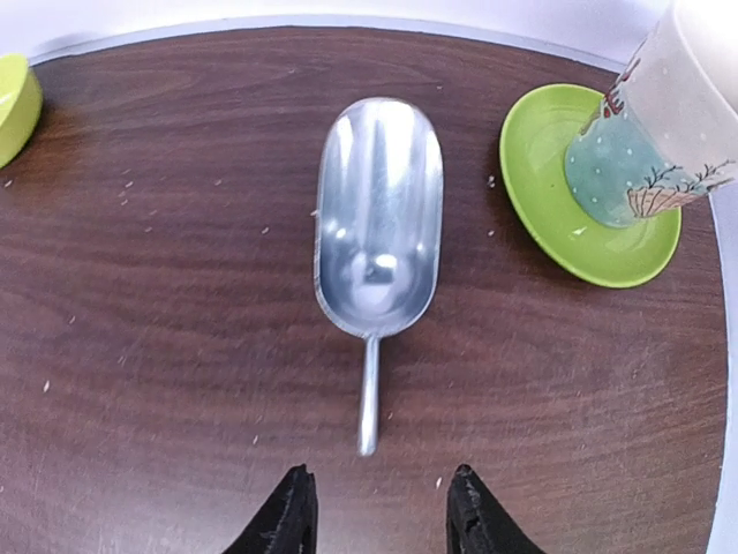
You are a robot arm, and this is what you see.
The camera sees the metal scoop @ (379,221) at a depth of 18.5 cm.
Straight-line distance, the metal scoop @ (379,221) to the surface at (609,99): 14.7 cm.
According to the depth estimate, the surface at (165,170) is 23.3 cm from the camera.
